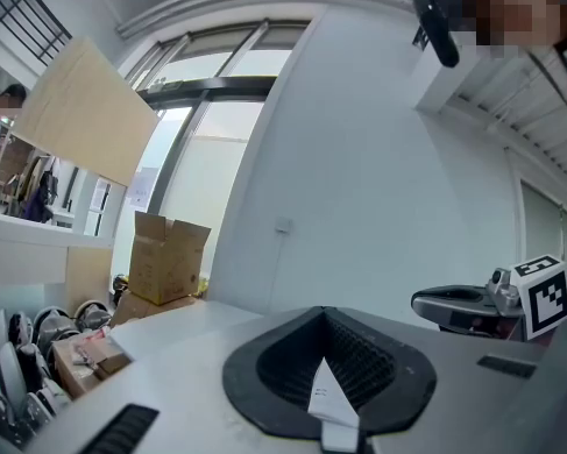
quick check: point (233, 114) or point (170, 262) closer to cam?
=> point (170, 262)
quick check: point (165, 228) or point (409, 134) closer to cam?
=> point (165, 228)
What is the depth value of point (430, 325)? (Unit: centimetres) Number only.
=> 76.0
Estimate, in the real 3D scene, the distance from point (409, 134) to point (276, 194). (Unit: centimetres) Number only.
=> 103.6
Point (269, 233) is how far from point (233, 114)? (Unit: centimetres) Number only.
=> 142.3
Depth of point (276, 194) from the viewer? (Unit: centimetres) Number only.
=> 104.5
For this image, is point (269, 233) less than 40 cm away from the camera?
=> No
